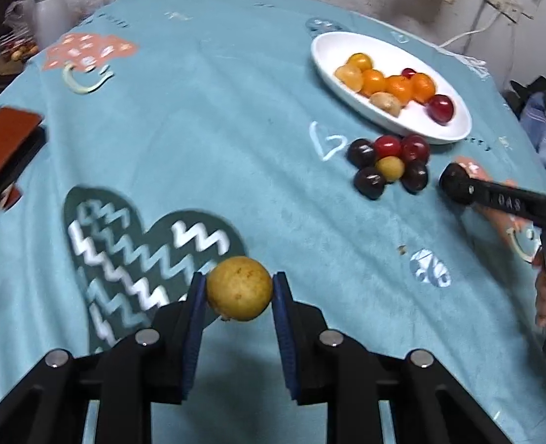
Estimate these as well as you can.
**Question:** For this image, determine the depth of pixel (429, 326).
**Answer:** Roughly 21.6 cm.

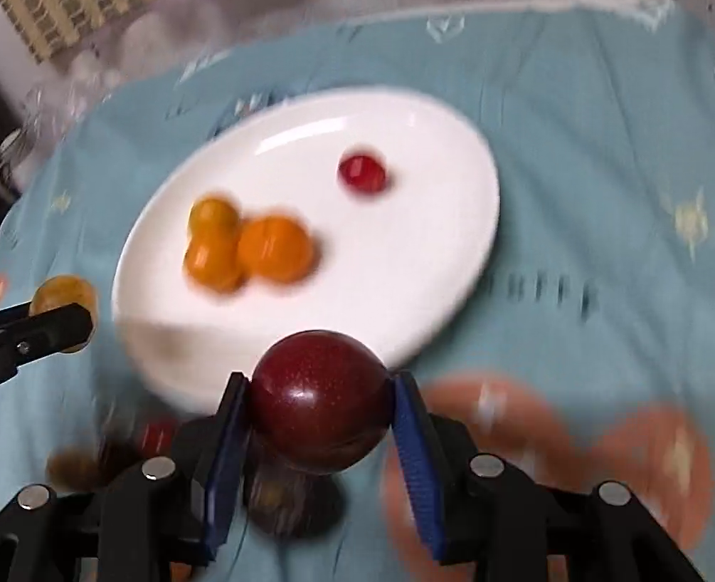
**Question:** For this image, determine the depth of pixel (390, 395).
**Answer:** Roughly 11.8 cm.

